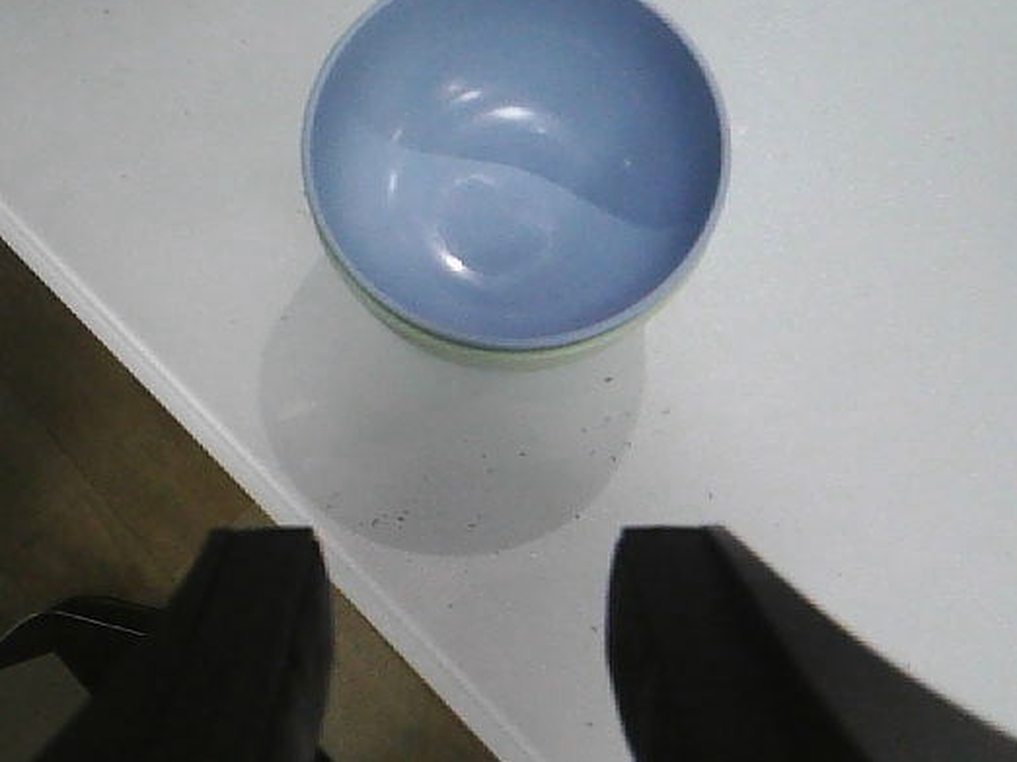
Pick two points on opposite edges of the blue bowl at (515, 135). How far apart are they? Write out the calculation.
Actual size ≈ 13.3 cm
Opposite edges: (304, 155), (723, 155)
Size in the image = 723 - 304 = 419 px
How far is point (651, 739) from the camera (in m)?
0.09
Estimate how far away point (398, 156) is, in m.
0.35
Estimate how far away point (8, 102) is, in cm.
40.2
